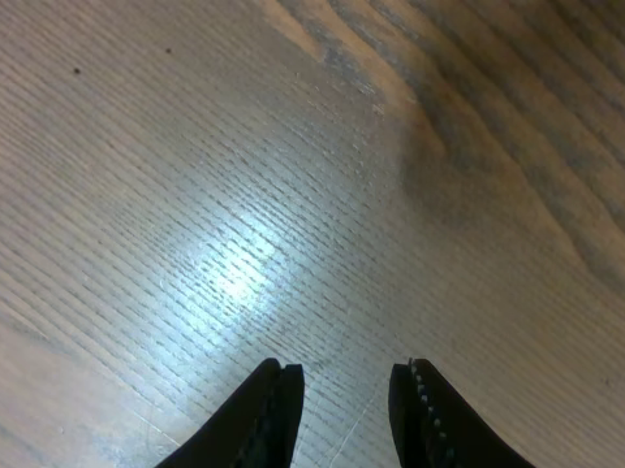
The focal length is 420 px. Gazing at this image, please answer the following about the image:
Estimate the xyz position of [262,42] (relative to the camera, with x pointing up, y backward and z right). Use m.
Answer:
(0.074, -0.165, -0.019)

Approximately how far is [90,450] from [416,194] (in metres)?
0.216

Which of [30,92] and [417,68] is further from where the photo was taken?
[30,92]

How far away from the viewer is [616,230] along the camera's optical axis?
16.3cm

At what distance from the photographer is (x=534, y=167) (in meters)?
0.162

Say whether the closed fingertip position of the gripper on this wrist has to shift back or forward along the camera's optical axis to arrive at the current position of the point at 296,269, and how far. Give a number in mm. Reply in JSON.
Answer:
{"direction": "forward", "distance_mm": 93}

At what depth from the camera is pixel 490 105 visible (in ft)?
0.521

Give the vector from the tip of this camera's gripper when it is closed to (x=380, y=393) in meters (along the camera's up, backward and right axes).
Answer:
(-0.042, -0.103, 0.026)

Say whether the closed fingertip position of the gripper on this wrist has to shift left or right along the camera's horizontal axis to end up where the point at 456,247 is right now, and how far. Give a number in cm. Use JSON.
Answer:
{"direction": "right", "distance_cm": 5.4}

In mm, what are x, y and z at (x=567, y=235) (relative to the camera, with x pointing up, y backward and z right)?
(-1, -167, 106)

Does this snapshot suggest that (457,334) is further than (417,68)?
Yes

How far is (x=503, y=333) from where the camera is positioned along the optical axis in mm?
182

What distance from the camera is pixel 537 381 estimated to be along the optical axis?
18.5cm

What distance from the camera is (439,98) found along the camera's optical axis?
161 millimetres

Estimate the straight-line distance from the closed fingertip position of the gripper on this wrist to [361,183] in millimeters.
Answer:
97

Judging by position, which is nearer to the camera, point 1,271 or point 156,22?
point 156,22

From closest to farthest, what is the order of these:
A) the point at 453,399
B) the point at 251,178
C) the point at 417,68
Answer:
the point at 453,399, the point at 417,68, the point at 251,178

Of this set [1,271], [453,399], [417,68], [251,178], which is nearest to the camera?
[453,399]

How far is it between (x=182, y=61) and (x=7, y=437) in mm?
219

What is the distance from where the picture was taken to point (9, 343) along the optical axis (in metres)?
0.220

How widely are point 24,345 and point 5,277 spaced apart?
0.036 metres

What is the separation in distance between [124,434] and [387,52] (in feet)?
0.738

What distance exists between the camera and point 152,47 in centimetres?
17.2

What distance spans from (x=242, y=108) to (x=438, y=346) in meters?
0.133

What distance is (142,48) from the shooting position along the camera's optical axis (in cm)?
17.3

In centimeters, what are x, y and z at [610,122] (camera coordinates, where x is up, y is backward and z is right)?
(4.3, -15.4, 11.5)

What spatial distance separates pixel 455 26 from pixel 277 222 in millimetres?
104
